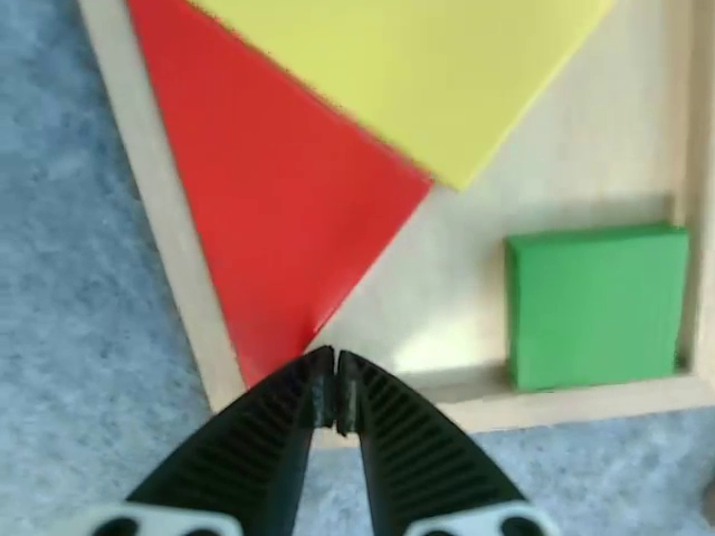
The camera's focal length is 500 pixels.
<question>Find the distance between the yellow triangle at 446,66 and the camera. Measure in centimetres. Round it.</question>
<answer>Roughly 9 cm</answer>
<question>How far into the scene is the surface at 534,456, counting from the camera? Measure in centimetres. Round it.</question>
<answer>Roughly 14 cm</answer>
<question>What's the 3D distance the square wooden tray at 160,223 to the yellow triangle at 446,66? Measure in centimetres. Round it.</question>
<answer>Roughly 6 cm</answer>
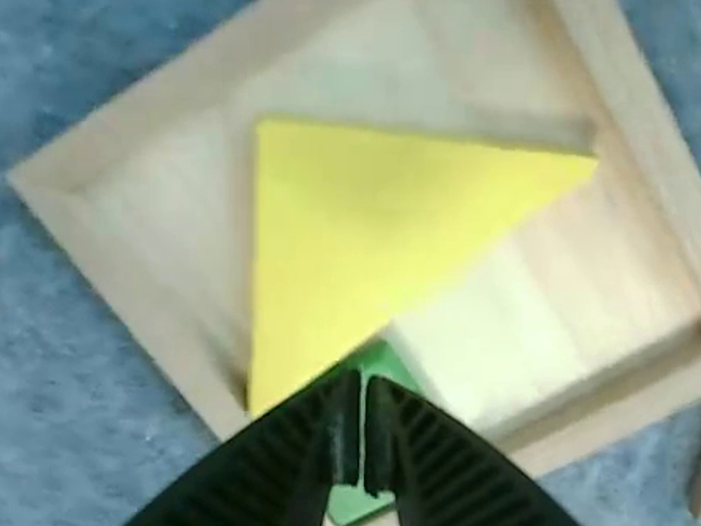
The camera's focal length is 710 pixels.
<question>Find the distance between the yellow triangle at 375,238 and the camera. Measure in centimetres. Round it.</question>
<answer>Roughly 15 cm</answer>
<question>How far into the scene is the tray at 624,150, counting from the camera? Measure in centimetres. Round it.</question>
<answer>Roughly 14 cm</answer>
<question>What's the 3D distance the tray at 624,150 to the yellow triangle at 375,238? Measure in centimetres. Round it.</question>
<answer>Roughly 5 cm</answer>
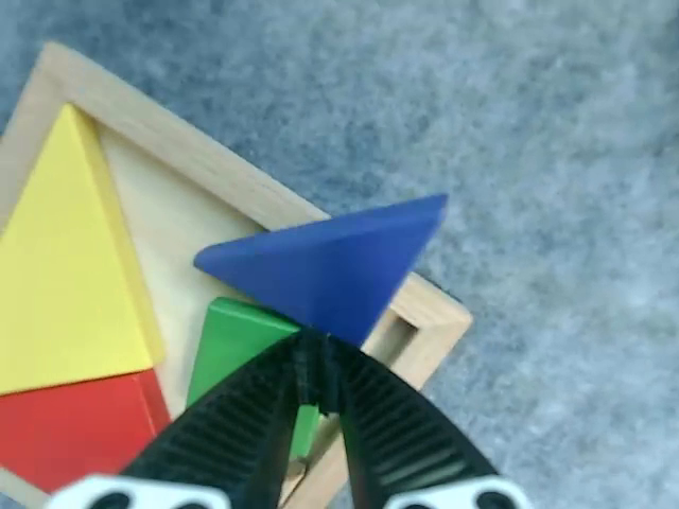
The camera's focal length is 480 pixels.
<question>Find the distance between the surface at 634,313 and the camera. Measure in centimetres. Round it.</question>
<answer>Roughly 12 cm</answer>
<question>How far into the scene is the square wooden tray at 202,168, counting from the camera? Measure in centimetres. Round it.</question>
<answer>Roughly 11 cm</answer>
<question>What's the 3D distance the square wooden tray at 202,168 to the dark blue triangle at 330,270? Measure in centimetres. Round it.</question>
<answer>Roughly 4 cm</answer>
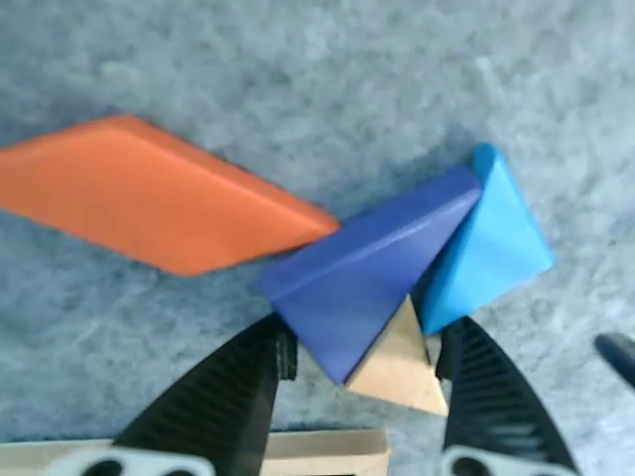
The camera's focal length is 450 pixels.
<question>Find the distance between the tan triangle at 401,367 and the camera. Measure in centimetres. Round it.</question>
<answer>Roughly 12 cm</answer>
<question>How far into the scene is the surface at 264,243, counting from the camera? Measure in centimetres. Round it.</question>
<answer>Roughly 9 cm</answer>
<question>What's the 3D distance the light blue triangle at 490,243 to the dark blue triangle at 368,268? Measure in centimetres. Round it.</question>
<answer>Roughly 3 cm</answer>
